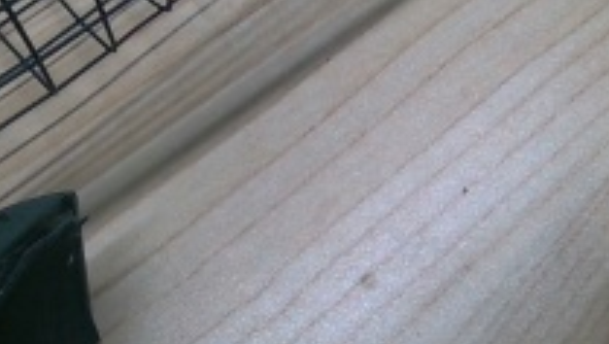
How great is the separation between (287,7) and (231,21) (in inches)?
0.46

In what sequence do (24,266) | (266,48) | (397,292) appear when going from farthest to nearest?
(266,48), (397,292), (24,266)

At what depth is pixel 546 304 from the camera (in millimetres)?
100

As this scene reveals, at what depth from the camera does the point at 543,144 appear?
115 millimetres

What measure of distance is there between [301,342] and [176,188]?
35mm

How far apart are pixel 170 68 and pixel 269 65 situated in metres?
0.019

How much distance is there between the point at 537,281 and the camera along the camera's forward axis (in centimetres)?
10.2

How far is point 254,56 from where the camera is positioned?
12.4 centimetres

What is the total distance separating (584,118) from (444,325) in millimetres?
49

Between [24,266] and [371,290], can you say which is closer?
[24,266]

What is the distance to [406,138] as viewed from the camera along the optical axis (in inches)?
4.54

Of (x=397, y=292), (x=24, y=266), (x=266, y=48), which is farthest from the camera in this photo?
(x=266, y=48)

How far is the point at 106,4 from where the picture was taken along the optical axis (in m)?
0.130

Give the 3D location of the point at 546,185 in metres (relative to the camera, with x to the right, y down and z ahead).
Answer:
(0.042, 0.002, 0.111)

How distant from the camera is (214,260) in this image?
4.10 inches

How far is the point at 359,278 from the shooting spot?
0.103m

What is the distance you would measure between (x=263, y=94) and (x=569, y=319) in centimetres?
6.6

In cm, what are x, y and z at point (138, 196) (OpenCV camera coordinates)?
(-2.9, 0.4, 11.0)

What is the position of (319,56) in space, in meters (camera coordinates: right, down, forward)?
(0.003, -0.022, 0.124)

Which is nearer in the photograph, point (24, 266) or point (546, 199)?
point (24, 266)

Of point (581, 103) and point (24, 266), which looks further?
point (581, 103)

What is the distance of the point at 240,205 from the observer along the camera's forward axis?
10.9 cm
